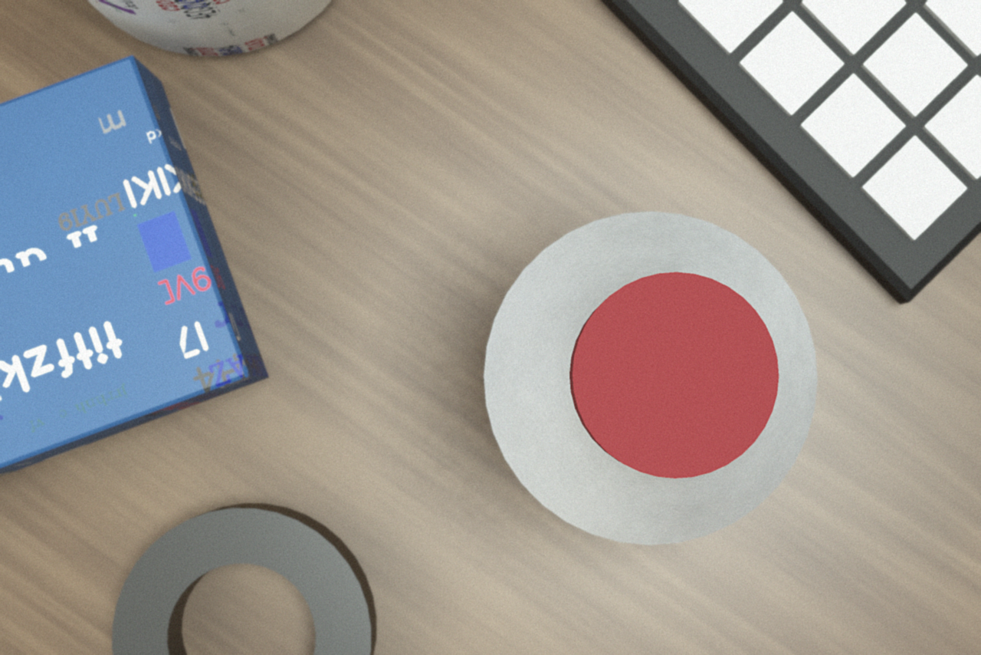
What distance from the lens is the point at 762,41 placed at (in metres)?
0.412

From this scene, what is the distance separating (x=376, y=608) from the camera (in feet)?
1.394

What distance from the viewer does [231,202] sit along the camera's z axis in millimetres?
428

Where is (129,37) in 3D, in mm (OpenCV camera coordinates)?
(-82, -66, 430)

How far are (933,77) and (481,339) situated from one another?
0.377ft

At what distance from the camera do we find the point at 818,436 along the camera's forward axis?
426 millimetres

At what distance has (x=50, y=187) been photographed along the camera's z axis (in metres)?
0.394

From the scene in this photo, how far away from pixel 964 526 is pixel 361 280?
0.147m

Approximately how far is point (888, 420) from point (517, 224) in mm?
95

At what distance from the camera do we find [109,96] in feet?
1.293

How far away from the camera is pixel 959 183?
411 mm

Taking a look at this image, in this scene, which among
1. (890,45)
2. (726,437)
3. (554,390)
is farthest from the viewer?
(890,45)

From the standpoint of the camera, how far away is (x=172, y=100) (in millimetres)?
429

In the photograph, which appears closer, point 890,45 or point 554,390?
point 554,390

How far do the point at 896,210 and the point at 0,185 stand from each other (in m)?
0.191

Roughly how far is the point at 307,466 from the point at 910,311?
0.140m

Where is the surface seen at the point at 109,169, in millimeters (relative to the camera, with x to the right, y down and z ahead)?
(-79, -33, 394)

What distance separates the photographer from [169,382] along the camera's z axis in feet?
1.286

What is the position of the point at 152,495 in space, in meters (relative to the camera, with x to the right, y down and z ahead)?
(-0.076, 0.038, 0.426)

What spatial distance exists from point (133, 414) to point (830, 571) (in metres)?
0.158

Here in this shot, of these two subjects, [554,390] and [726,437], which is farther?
[554,390]

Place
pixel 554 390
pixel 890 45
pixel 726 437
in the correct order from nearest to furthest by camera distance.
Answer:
pixel 726 437 < pixel 554 390 < pixel 890 45

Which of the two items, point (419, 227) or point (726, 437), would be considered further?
point (419, 227)
